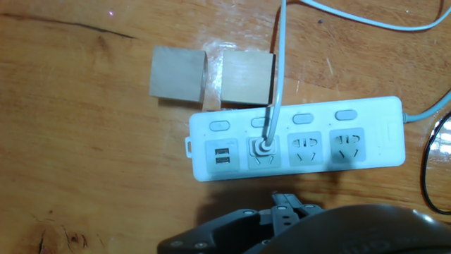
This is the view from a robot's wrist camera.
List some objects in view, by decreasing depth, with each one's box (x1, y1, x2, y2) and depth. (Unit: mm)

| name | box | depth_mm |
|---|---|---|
| black cable | [420, 111, 451, 215] | 350 |
| white cable | [301, 0, 451, 31] | 348 |
| white cable | [403, 90, 451, 123] | 343 |
| white power strip | [185, 97, 405, 181] | 317 |
| white plug | [249, 138, 276, 156] | 306 |
| wooden block | [221, 51, 276, 105] | 302 |
| wooden block | [149, 47, 207, 103] | 299 |

